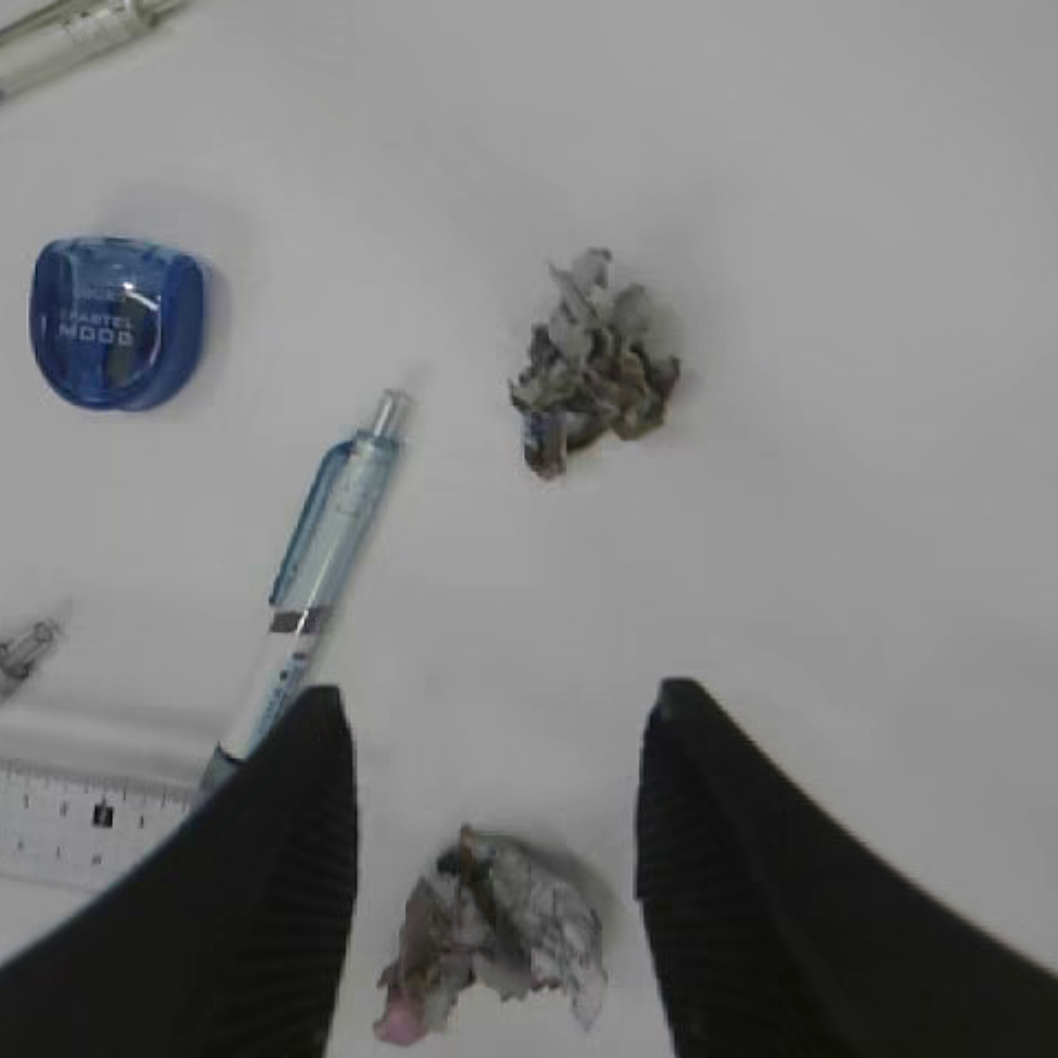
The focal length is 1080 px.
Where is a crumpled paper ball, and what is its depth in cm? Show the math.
Location: (492, 959)
Edges: (397, 938), (601, 928)
Span in pixels = sqrt((601 - 397)^2 + (938 - 928)^2) = 204 px
Real span ≈ 4.6 cm
Depth = focal length * real span / span in pixels = 1080 * 4.6 / 204 = 24.4 cm
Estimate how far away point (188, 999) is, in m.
0.065
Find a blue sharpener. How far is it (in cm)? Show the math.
Location: (117, 325)
Edges: (113, 411), (120, 239)
Span in pixels = sqrt((120 - 113)^2 + (411 - 239)^2) = 172 px
Real span ≈ 4.0 cm
Depth = focal length * real span / span in pixels = 1080 * 4.0 / 172 = 25.1 cm
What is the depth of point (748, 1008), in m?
0.079
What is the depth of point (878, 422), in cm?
24.5
